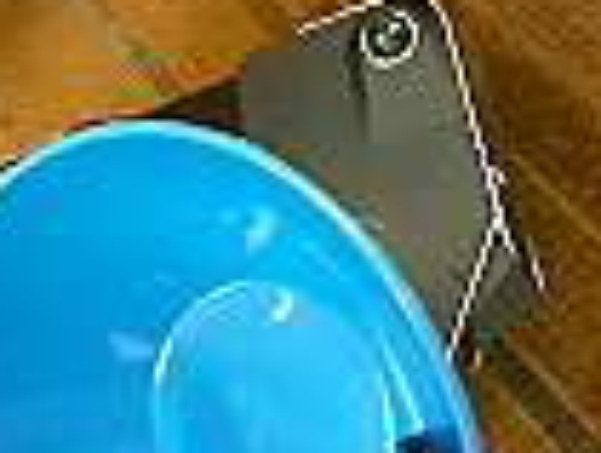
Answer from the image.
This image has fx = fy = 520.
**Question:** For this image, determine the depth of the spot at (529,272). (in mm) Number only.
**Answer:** 477

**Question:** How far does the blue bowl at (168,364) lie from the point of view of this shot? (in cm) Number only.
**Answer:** 20.0

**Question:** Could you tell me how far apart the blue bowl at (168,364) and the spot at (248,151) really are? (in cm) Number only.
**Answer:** 9.8

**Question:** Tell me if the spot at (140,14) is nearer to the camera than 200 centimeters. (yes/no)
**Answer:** yes

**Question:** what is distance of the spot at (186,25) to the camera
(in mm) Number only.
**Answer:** 944

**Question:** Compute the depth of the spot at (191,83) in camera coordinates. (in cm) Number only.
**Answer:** 93.2

